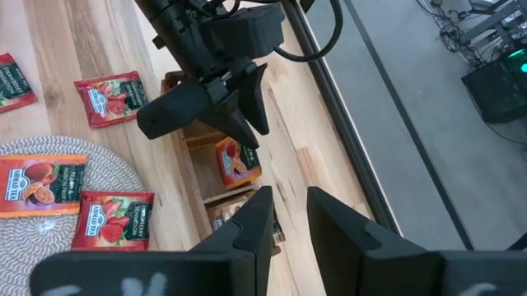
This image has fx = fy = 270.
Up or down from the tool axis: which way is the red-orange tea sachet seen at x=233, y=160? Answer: Down.
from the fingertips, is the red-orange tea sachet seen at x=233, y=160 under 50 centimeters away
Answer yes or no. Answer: Yes.
